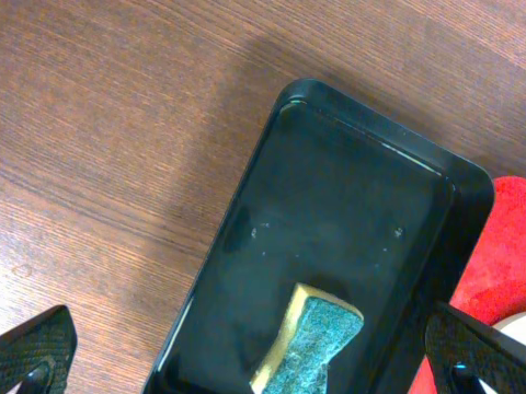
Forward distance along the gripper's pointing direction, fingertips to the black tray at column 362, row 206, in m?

0.194

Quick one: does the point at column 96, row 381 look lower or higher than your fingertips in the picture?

lower

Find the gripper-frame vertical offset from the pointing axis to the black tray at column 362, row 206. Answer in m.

down: 0.066

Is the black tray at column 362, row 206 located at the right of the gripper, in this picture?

yes

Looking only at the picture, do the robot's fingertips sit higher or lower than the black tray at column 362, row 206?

lower

